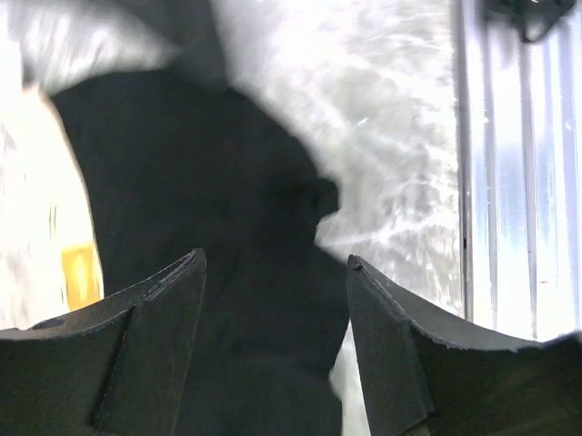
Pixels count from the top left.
In the left-right direction, the black fabric at 188,167 is displaced from the claw by 2.9 inches to the left.
Looking down the gripper's axis, the fingertips are behind the black fabric at 188,167 by 4.8 inches.
